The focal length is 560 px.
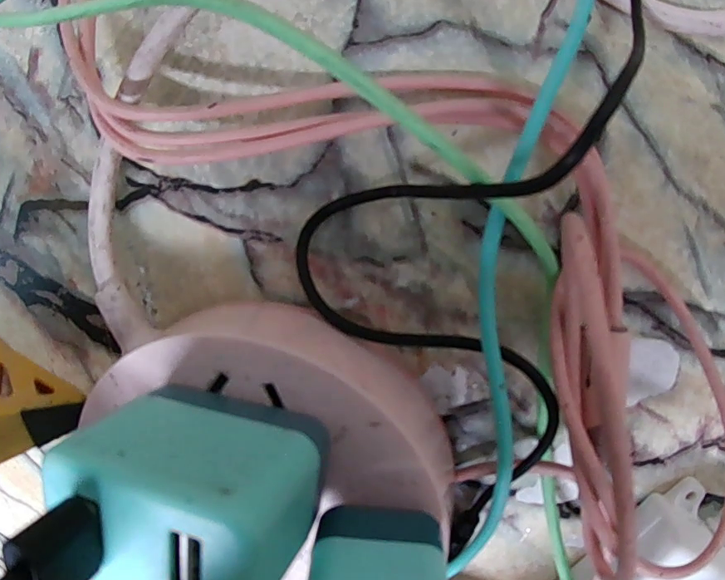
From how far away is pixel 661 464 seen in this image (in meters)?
0.139

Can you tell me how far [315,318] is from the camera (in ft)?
0.442

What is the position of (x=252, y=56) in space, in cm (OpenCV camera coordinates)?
(-2.8, -5.9, 13.0)

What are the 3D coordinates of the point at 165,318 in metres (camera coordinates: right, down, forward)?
(-0.055, 0.008, 0.149)

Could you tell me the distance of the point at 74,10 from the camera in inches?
4.87

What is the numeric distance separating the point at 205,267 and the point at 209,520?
0.085m

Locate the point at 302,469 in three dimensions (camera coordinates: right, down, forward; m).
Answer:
(-0.011, 0.031, 0.094)

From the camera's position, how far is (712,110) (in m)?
0.116

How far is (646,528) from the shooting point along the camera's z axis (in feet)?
0.423

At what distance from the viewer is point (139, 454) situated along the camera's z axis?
8.0 cm

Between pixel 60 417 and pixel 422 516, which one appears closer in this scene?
pixel 422 516

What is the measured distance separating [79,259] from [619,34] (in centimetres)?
16.0

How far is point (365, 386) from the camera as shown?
114 millimetres

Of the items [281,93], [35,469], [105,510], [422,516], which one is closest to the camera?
[105,510]

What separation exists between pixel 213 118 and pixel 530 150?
3.04 inches

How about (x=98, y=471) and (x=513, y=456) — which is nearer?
(x=98, y=471)

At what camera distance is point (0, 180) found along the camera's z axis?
14.8 centimetres

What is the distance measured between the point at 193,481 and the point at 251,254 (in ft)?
0.247

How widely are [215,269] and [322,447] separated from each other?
0.059 metres

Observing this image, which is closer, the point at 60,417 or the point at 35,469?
the point at 60,417

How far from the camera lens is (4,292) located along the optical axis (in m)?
0.157

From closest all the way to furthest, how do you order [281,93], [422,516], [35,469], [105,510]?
[105,510] → [422,516] → [281,93] → [35,469]

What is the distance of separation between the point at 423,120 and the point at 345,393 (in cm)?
6.3
